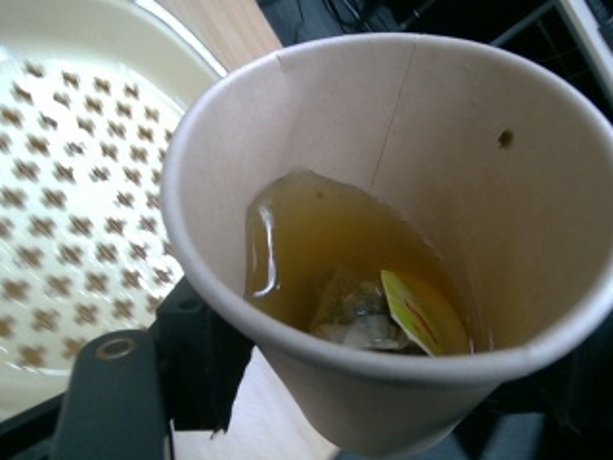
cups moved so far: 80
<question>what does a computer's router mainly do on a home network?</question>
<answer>passes data between devices and the internet</answer>
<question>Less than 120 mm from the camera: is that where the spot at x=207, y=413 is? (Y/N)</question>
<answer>Y.</answer>
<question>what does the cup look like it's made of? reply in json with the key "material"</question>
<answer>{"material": "paper"}</answer>
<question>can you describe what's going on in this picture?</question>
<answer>a pale cup with some brownish liquid and what looks like a tea bag in it is seen close up, right by a dark gripper. to the left is a cream-coloured tray or basin with a pattern of cross-shaped holes, and there's a light wooden surface and some dark cables in the background.</answer>
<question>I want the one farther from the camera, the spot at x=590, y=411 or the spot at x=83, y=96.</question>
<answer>spot at x=83, y=96</answer>
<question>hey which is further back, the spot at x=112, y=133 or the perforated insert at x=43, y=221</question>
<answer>spot at x=112, y=133</answer>
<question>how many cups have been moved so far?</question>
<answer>80 cups have been moved so far.</answer>
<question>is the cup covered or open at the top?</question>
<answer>the cup is open at the top, with no lid on it.</answer>
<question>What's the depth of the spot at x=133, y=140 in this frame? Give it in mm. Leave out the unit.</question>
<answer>178</answer>
